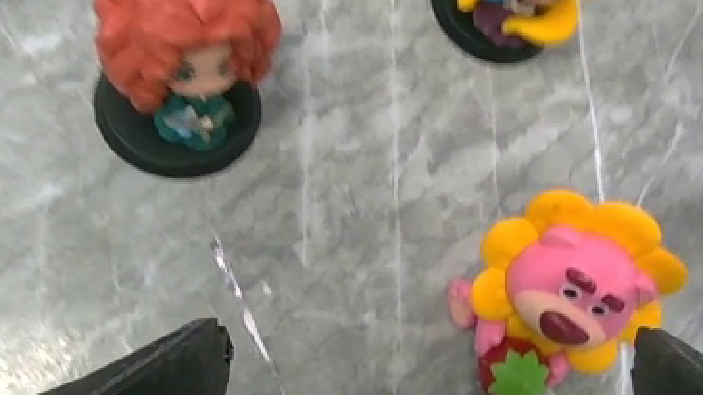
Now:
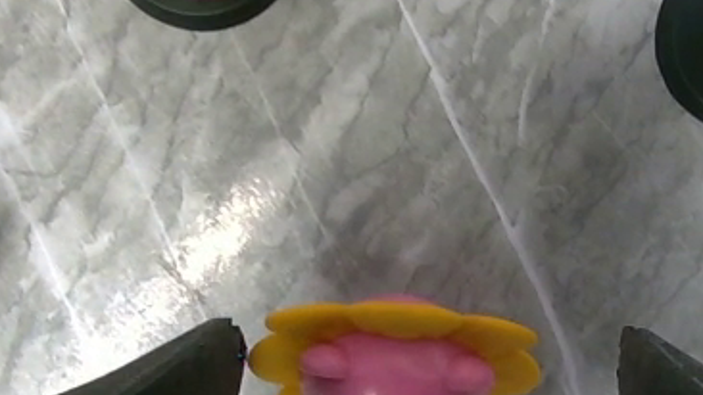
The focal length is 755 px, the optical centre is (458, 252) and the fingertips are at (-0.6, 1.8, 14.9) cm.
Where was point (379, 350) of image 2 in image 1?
[599, 242]
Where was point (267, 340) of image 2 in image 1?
[506, 225]
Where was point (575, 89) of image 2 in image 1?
[673, 200]
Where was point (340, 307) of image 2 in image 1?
[583, 209]
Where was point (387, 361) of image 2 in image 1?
[604, 250]
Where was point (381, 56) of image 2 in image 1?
[570, 126]
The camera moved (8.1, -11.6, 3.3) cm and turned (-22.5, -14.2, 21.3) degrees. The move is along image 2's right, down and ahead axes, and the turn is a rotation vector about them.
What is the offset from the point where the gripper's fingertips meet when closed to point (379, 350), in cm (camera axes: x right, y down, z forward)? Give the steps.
In image 1: (599, 242)
Lens distortion: small
Corrected for the turn = (599, 242) rotated by (22.5, 14.2, -21.3) degrees = (753, -185)
Disparity in y = -185 - 350 = -535 px
Pixels from centre = -185 - 252 = -437 px
Depth = (focal length * move down - pixels from centre * move ahead) / disparity = (755 * (-11.6) - (-437) * 3.3) / (-535) = (-8758 - (-1442.1)) / (-535) = -7315.9 / (-535) = 13.7 cm
Right of the camera = (x - centre x) * depth / focal length = (379 - 458) * 13.7 / 755 = -1.4 cm
Down from the camera = (y - centre y) * depth / focal length = (350 - 252) * 13.7 / 755 = 1.8 cm
From the fingertips = (right, down, depth) - fingertips = (-1.4, 1.8, 13.7) - (-0.6, 1.8, 14.9) = (-0.8, 0.0, -1.2) cm
Would the fingertips close on that exact spot? yes
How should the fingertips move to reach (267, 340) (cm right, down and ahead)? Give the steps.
In image 1: (506, 225)
Lens distortion: small
Corrected for the turn = (506, 225) rotated by (22.5, 14.2, -21.3) degrees = (638, -154)
Disparity in y = -154 - 340 = -494 px
Pixels from centre = -154 - 252 = -406 px
Depth = (focal length * move down - pixels from centre * move ahead) / disparity = (755 * (-11.6) - (-406) * 3.3) / (-494) = (-8758 - (-1339.8)) / (-494) = -7418.2 / (-494) = 15.0 cm
Right of the camera = (x - centre x) * depth / focal length = (267 - 458) * 15.0 / 755 = -3.8 cm
Down from the camera = (y - centre y) * depth / focal length = (340 - 252) * 15.0 / 755 = 1.7 cm
From the fingertips = (right, down, depth) - fingertips = (-3.8, 1.7, 15.0) - (-0.6, 1.8, 14.9) = (-3.2, -0.1, 0.1) cm
Would the fingertips close on that exact spot? maybe
